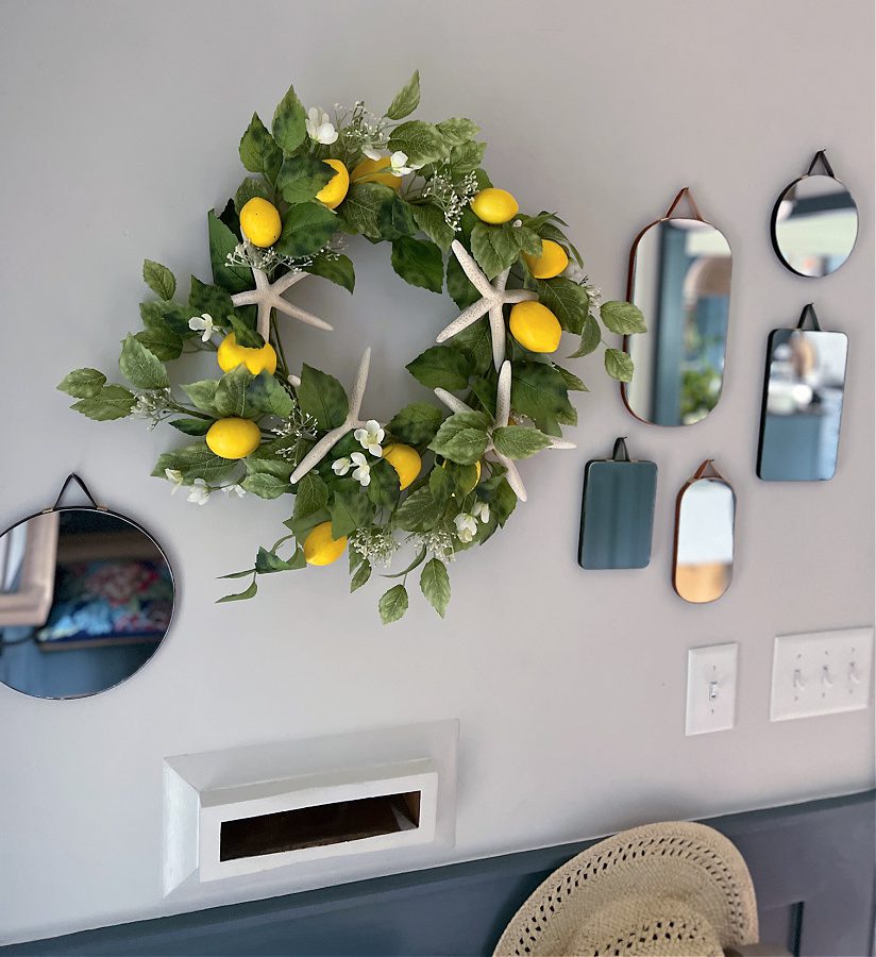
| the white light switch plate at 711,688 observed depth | 1.8m. |
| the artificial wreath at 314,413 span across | 0.6m. |
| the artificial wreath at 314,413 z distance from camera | 1.4m. |
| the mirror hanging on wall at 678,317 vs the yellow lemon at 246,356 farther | The mirror hanging on wall. |
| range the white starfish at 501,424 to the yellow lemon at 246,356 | 0.3m. |
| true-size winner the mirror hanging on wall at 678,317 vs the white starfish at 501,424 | The mirror hanging on wall. |
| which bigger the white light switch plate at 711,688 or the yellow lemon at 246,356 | The white light switch plate. |
